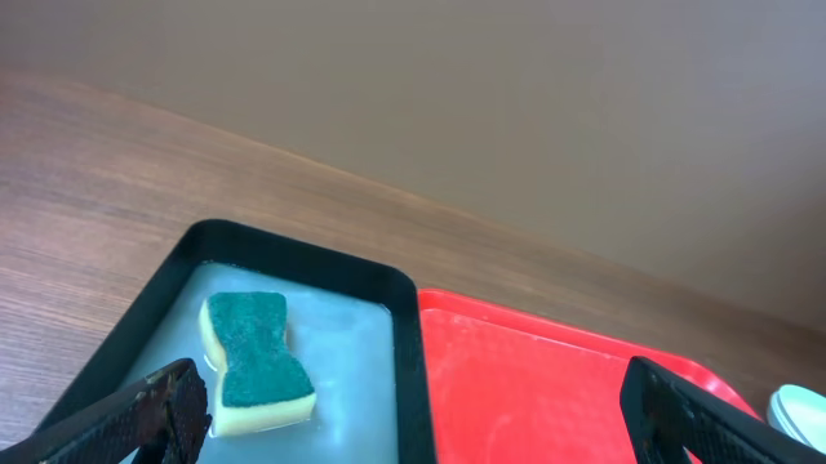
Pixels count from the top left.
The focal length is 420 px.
Relative to my gripper, is the sponge near (265,392) on the left or the right? Answer: left
Relative to my gripper, is the red tray near (525,373) on the left or the right? Answer: right
Along the viewing direction, how far away is the sponge near (265,392), in m? Answer: 0.236
Along the approach direction, how far is the red tray near (525,373) past the fingertips, in m? Answer: 0.215
For alignment with the sponge near (265,392), how much vertical motion in the tool frame does the gripper need, in m? Positive means down. Answer: +0.113
